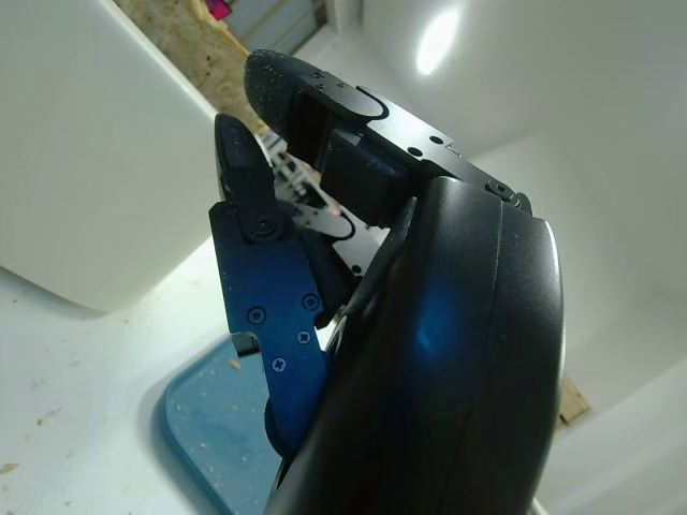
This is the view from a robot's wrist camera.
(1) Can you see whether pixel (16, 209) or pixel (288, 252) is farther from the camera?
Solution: Pixel (16, 209)
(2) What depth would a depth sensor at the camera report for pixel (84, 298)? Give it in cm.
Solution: Approx. 21.9cm
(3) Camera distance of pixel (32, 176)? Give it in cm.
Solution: Approx. 17.2cm
